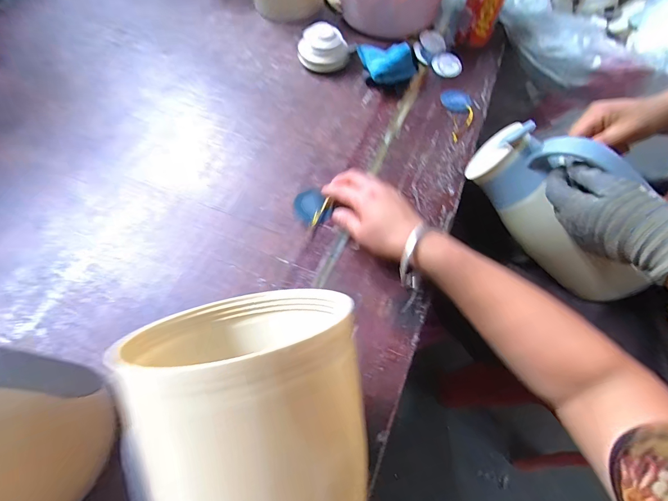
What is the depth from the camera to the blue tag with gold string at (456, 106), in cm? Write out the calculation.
Opposite edges: (442, 92), (457, 141)
Real size across the view ≈ 8.4 cm
Size in pixels = √((457 − 442)² + (141 − 92)²) = 51 px
Focal length ≈ 330 px
Distance from the camera = focal length × real size ÷ size in pixels = 330 × 8.4 ÷ 51 = 54.4 cm
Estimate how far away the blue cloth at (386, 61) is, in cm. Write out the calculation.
Opposite edges: (361, 63), (414, 63)
Real size across the view ≈ 9.0 cm
Size in pixels = 414 − 361 = 53 px
Distance from the camera = focal length × real size ÷ size in pixels = 330 × 9.0 ÷ 53 = 56.0 cm
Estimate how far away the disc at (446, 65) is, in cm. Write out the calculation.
Opposite edges: (431, 65), (462, 65)
Real size across the view ≈ 5.6 cm
Size in pixels = 462 − 431 = 31 px
Distance from the camera = focal length × real size ÷ size in pixels = 330 × 5.6 ÷ 31 = 59.6 cm
